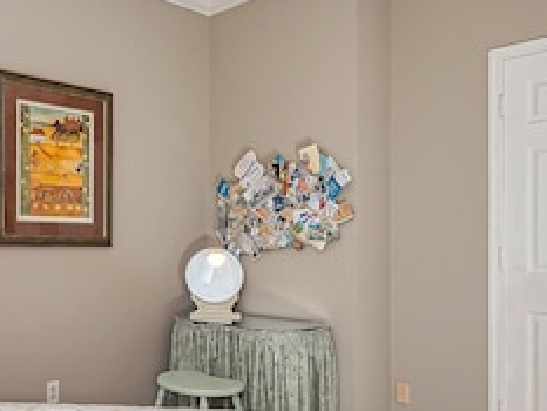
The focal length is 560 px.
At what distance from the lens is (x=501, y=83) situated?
309 cm

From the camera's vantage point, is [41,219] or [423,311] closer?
[41,219]

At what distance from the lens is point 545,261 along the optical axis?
294 cm

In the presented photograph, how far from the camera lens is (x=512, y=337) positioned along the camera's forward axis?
3008 mm

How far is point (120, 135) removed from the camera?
10.2ft

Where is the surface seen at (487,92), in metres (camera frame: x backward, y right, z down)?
(-3.12, 0.99, -0.54)

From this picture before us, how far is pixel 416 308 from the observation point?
3.25 metres

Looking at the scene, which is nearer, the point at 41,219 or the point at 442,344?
the point at 41,219

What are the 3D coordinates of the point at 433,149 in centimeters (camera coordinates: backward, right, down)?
(-325, 78, -28)

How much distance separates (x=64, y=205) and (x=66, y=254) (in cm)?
26

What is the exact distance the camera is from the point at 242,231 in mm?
3439

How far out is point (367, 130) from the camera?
10.5ft

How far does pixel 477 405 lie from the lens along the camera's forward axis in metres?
3.04

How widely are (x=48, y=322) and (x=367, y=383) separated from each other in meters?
1.71

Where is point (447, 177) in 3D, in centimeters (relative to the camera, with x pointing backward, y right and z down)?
(-320, 84, -13)

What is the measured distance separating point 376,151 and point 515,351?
1202 millimetres

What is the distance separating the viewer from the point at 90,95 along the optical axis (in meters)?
2.94

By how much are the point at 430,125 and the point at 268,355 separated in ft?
4.91

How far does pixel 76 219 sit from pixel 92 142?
0.44 metres

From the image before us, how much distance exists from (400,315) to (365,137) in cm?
100
